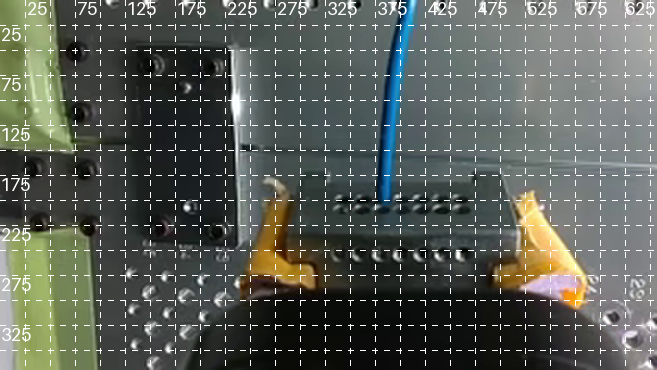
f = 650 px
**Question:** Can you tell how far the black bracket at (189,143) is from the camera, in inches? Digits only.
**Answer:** 12.5

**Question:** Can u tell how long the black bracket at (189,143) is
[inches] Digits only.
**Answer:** 3.9

